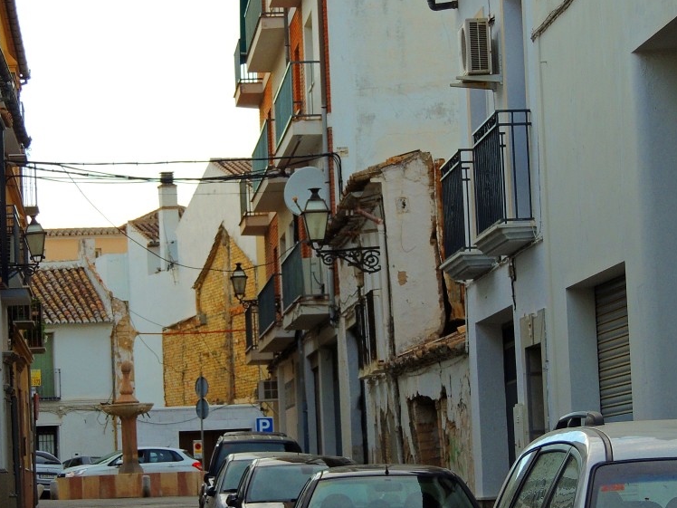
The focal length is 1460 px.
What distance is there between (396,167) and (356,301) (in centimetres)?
405

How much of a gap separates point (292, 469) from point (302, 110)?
1291cm

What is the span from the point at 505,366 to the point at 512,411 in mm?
577

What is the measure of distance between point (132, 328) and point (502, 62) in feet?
148

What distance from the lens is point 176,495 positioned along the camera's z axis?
138 ft

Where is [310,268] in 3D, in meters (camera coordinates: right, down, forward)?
(-0.54, 0.28, 28.53)

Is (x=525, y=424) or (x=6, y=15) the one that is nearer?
(x=525, y=424)

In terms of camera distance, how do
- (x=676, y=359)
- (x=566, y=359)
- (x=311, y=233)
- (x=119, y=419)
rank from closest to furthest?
(x=676, y=359) → (x=566, y=359) → (x=311, y=233) → (x=119, y=419)

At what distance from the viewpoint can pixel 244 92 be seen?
122 ft

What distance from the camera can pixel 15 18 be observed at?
31457 millimetres

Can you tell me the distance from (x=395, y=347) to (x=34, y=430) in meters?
18.9

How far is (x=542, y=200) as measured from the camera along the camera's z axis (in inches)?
541

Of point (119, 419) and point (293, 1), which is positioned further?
point (119, 419)

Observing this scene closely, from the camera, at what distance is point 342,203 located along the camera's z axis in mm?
23641

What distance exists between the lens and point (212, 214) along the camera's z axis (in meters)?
56.3

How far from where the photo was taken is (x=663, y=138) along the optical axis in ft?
36.1

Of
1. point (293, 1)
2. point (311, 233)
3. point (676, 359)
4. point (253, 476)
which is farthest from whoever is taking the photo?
point (293, 1)

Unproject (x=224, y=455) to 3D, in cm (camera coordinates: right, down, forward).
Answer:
(-189, 335, 2423)

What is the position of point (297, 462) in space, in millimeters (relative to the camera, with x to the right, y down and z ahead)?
(-506, 2557, 17862)

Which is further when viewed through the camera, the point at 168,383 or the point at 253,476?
the point at 168,383

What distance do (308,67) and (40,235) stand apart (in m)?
6.33

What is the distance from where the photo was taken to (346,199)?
23471 millimetres

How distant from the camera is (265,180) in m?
31.6
